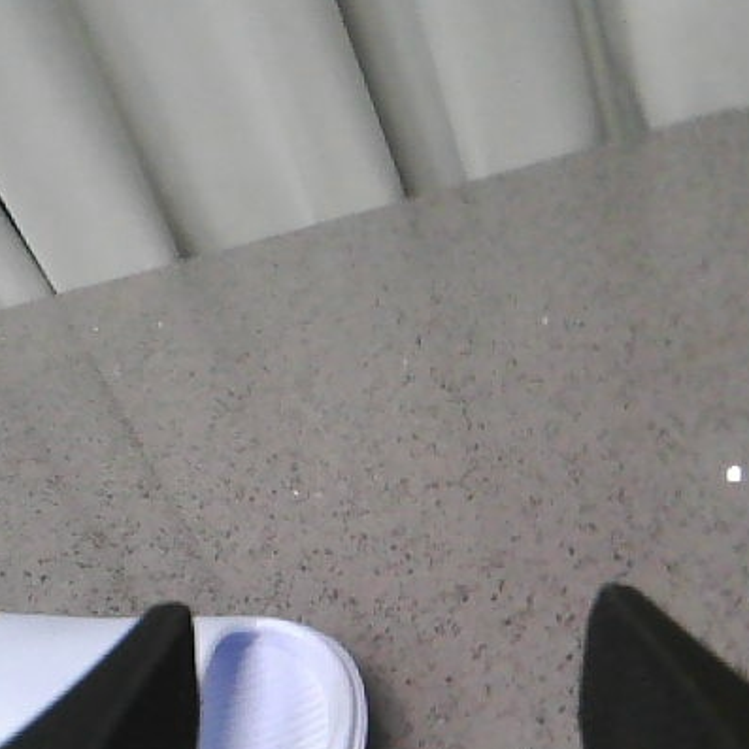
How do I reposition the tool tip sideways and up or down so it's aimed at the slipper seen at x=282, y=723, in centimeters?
The lateral and vertical move bringing the gripper in line with the slipper seen at x=282, y=723 is 3.4 cm to the left and 12.5 cm down.
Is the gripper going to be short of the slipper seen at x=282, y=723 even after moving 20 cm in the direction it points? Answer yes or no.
No
